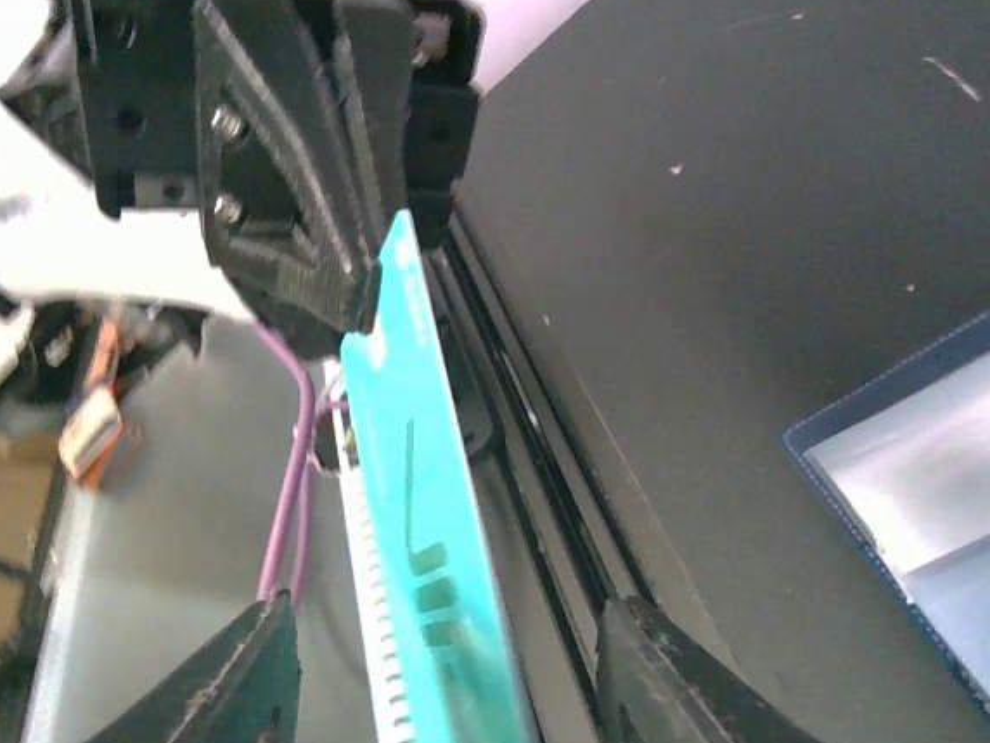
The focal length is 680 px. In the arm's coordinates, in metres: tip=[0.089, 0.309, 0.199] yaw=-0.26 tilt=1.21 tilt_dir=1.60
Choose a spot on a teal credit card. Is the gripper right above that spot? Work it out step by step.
Teal credit card: pixel (468, 707)
Spot straight below the gripper: (458, 637)
Error right in the image ≈ -0.004 m
Error up in the image ≈ -0.008 m
Image right, in the arm's axes = (cos(yaw), sin(yaw)) = (cos(-0.26), sin(-0.26)) = (0.966, -0.257)
Image up, in the arm's axes = (-sin(yaw), cos(yaw)) = (0.257, 0.966)
Move = error right × image right + error up × image up = -0.004 × (0.966, -0.257) + (-0.008) × (0.257, 0.966) = (-0.006, -0.007) m
New position = tip + move = (0.089, 0.309) + (-0.006, -0.007) = (0.083, 0.302) m
Length of the move = √((-0.006)² + (-0.007)²) = 0.009 m
Lined up (within 0.02 m)? 0.009 < 0.02, so yes
